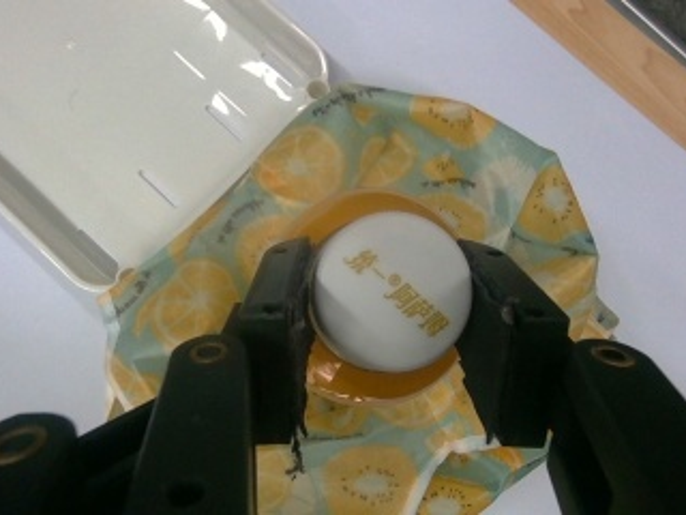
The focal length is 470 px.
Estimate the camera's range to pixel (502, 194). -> 24.4 cm
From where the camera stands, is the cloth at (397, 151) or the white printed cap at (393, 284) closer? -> the white printed cap
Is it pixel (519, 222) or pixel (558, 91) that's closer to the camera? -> pixel (519, 222)
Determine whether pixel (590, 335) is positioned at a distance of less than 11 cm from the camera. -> nope
